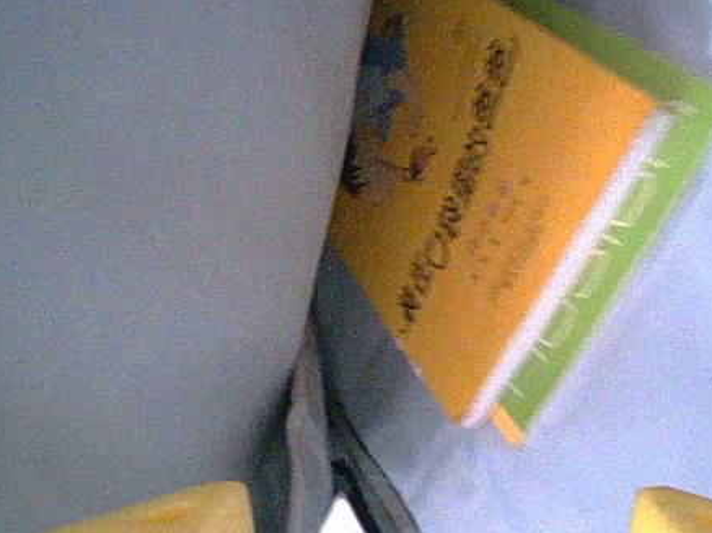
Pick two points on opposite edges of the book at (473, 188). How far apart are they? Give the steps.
True size ≈ 14.5 cm
Edge pixels: (397, 339), (563, 12)
Size in the image = sqrt((563 - 397)^2 + (339 - 12)^2) = 367 px
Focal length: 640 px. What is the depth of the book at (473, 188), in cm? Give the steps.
Distance from the camera = focal length * true size / size in the image = 640 * 14.5 / 367 = 25.3 cm
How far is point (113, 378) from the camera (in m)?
0.178
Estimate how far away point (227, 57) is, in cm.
17.5
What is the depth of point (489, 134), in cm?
24.2
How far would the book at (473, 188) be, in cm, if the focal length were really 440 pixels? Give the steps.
Distance from the camera = focal length * true size / size in the image = 440 * 14.5 / 367 = 17.4 cm
